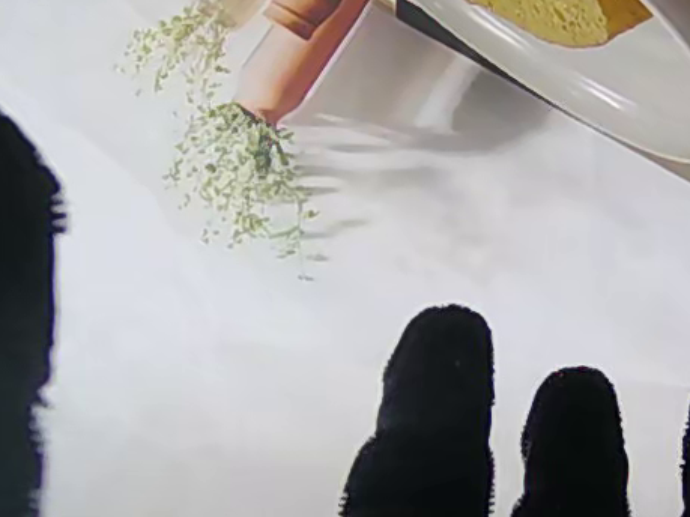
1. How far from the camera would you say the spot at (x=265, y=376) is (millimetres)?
755 millimetres, roughly.
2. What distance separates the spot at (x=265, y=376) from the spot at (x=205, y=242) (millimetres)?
151 millimetres or so.
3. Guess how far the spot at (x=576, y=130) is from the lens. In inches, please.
About 27.0 inches.
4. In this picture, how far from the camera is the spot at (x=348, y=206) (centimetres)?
About 76.8 centimetres from the camera.
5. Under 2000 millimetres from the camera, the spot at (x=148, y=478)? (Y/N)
Y
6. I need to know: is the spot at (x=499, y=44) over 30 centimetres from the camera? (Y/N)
Y
